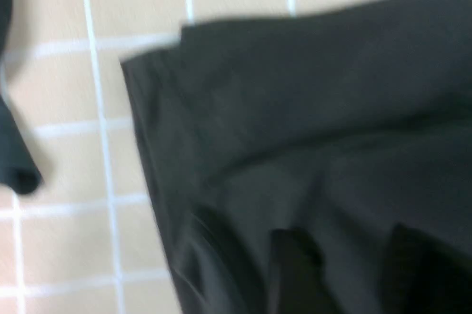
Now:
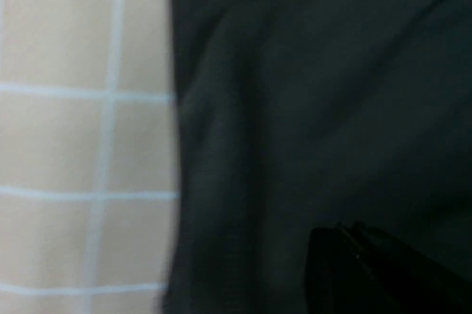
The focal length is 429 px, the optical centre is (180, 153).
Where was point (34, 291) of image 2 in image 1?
out of view
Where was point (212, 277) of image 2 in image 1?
out of view
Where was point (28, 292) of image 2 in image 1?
out of view
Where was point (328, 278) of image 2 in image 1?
on the gripper
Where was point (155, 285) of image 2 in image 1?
out of view
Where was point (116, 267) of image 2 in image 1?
out of view
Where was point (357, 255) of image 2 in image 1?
on the gripper
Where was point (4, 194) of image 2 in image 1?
out of view
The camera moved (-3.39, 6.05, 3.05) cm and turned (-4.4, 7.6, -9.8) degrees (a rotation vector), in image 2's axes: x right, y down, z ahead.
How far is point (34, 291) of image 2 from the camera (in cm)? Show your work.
Match in image 1: out of view, so can't triangulate
Depth by eye ≈ 17.8 cm
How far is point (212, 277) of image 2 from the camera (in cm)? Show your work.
Match in image 1: out of view, so can't triangulate
Depth by eye ≈ 17.9 cm
